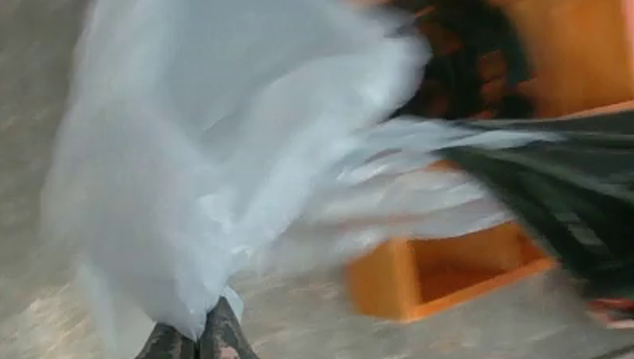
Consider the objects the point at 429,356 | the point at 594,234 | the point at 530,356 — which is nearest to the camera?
the point at 594,234

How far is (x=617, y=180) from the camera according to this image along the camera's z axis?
0.25 meters

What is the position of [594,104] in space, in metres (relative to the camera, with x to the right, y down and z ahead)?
(0.195, -0.052, 0.535)

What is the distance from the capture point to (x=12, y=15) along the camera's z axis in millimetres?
307

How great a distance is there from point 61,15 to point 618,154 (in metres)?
0.24

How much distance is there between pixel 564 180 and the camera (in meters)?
0.27

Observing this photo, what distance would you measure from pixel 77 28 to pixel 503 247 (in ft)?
0.96

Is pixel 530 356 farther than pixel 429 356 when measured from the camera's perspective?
Yes

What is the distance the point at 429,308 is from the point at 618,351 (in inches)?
10.48

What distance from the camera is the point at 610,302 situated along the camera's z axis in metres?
0.28

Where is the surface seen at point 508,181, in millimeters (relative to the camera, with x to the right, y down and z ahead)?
(74, 2, 289)

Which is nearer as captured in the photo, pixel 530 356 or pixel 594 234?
pixel 594 234

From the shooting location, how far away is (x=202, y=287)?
5.54 inches

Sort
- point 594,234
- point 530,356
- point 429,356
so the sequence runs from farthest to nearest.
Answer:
point 530,356, point 429,356, point 594,234

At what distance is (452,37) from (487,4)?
0.03 metres

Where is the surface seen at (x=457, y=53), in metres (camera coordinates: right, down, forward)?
(0.077, -0.071, 0.415)

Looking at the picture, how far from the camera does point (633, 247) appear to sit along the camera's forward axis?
27.1 cm

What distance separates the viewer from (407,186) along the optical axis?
296 mm

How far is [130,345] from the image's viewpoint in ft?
1.08

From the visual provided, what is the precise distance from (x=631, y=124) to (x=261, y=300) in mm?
201

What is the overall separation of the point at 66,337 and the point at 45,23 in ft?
0.49

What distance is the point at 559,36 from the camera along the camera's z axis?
49.9 centimetres
